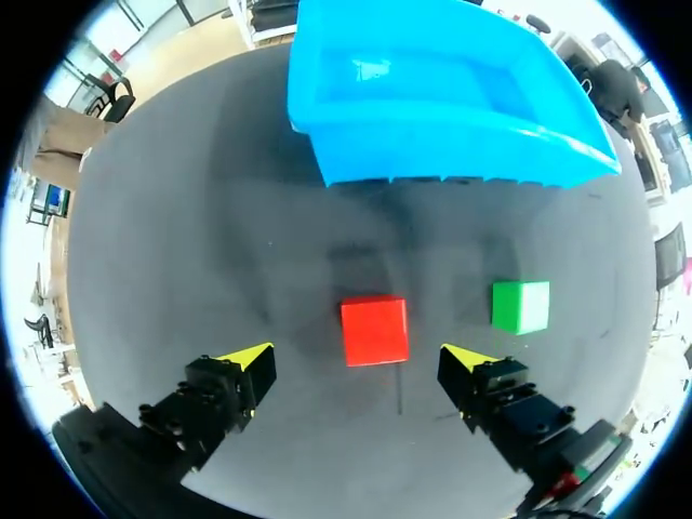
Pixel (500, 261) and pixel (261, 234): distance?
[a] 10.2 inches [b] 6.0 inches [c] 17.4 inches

[b]

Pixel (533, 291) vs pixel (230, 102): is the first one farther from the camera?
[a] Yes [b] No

[b]

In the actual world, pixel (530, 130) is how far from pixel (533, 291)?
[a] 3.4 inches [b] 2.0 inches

[a]

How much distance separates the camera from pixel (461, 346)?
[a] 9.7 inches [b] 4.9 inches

[b]

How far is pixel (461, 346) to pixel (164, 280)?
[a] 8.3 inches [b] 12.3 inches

[a]

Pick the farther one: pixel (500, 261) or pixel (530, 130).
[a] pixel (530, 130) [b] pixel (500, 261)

[b]

